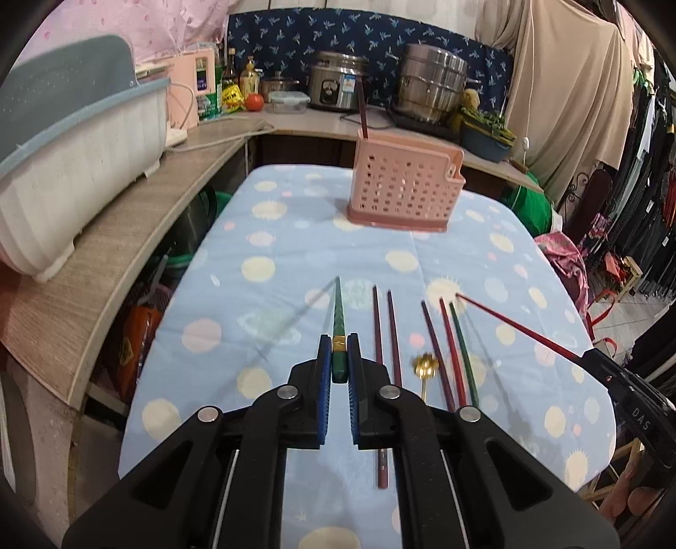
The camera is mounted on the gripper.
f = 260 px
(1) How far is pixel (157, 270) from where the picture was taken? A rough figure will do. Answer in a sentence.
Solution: Pixel (157, 270) sits about 479 mm away.
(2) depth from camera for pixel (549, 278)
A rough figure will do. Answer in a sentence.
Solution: It's roughly 400 mm from the lens.
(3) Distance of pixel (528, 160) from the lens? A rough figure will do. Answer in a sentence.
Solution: Pixel (528, 160) sits about 1101 mm away.
